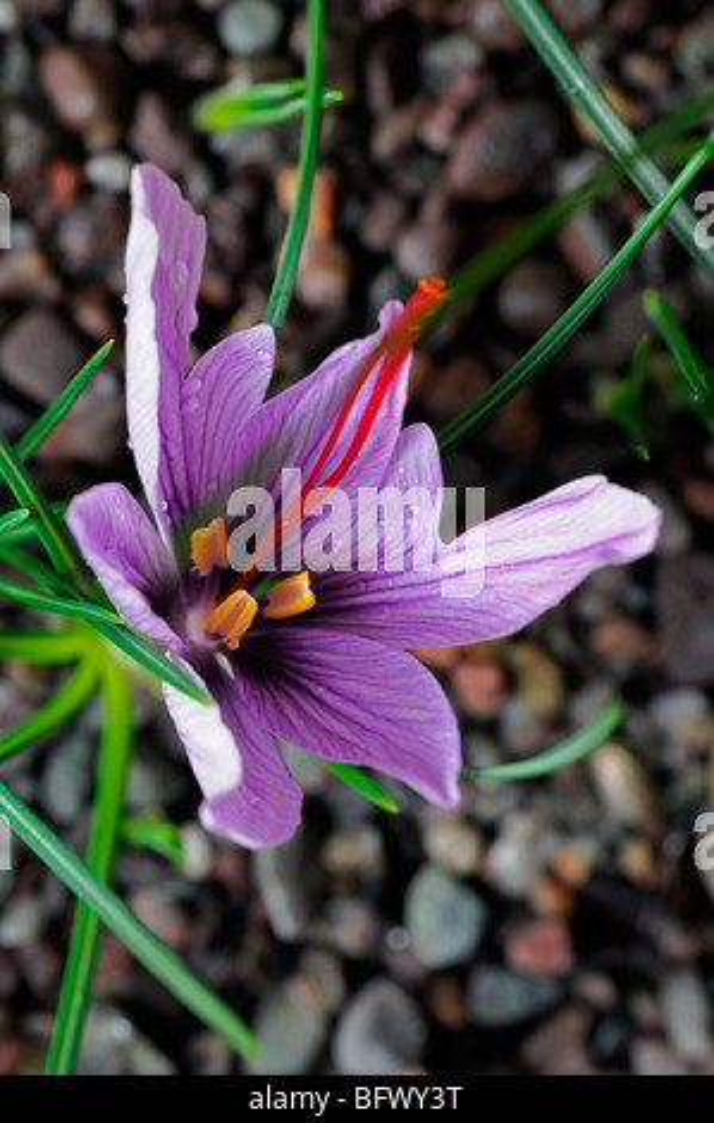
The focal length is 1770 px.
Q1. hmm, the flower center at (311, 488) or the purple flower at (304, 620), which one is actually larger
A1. the purple flower

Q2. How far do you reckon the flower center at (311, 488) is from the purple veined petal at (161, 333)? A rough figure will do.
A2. 0.03 m

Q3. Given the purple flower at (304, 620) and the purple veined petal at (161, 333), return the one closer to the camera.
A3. the purple veined petal

